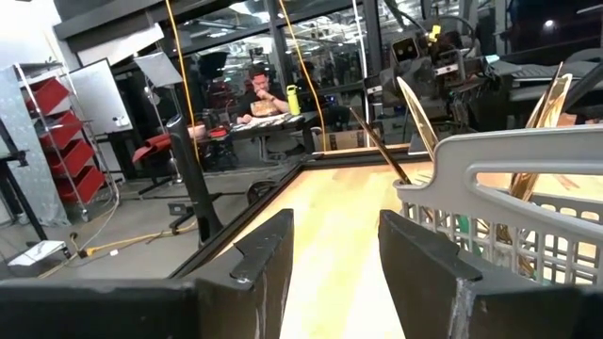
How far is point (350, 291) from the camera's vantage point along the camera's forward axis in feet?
1.192

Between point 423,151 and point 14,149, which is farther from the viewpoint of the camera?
point 14,149

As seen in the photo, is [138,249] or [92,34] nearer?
[138,249]

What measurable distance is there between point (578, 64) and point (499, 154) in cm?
142.4

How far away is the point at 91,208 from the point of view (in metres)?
3.759

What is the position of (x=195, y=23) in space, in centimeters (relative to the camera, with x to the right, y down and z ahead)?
(-130.7, -179.9, 364.0)

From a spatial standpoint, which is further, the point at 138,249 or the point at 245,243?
the point at 138,249

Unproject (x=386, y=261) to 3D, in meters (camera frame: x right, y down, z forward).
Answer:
(0.026, 0.028, 0.096)

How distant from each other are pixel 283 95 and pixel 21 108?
2.663m

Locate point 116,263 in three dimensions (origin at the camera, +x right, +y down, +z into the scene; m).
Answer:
(-1.530, 0.738, 2.462)

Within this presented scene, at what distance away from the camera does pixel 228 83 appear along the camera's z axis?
12.390 ft

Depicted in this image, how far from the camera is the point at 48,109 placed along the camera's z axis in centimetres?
328.1

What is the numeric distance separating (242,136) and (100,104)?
2658 mm

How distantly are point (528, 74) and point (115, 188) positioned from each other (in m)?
4.473

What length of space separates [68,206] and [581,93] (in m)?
4.344

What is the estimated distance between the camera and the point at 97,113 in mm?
3809

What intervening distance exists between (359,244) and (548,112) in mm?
287

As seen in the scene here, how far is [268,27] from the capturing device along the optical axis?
3.502 metres

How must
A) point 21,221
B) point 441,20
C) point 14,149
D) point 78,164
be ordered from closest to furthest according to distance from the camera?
point 441,20 < point 14,149 < point 21,221 < point 78,164

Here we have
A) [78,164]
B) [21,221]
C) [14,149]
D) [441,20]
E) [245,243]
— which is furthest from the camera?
[78,164]

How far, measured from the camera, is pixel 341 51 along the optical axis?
3.466 m

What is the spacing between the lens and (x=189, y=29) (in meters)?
3.679

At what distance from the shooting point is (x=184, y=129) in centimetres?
217.2
